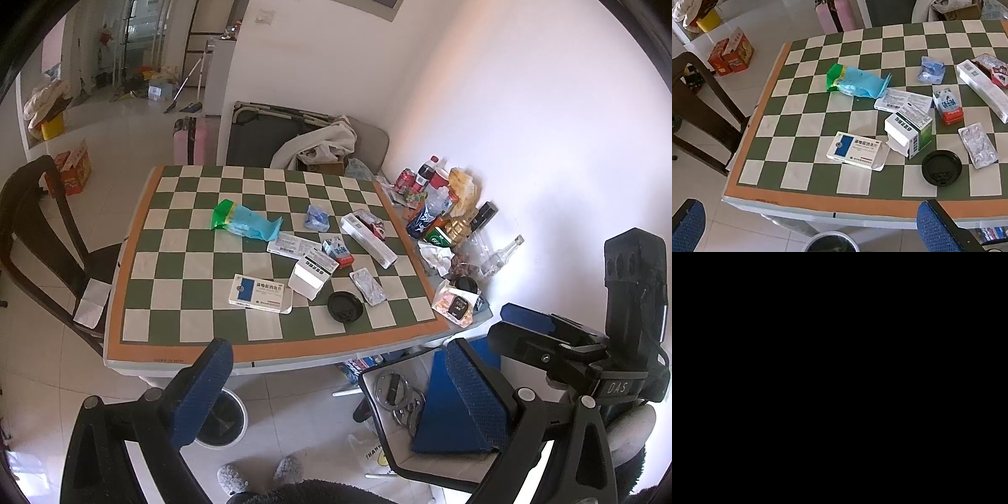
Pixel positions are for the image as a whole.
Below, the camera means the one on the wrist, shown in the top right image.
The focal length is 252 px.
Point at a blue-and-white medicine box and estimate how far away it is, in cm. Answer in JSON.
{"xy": [854, 149], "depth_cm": 59.4}
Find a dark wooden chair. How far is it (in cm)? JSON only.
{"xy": [690, 104], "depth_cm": 104.5}
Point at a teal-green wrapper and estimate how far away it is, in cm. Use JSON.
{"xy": [854, 81], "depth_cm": 69.6}
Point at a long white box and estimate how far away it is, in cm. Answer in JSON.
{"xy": [986, 90], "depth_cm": 51.8}
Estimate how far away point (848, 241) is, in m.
0.91
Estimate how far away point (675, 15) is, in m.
3.04
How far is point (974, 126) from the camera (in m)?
0.51
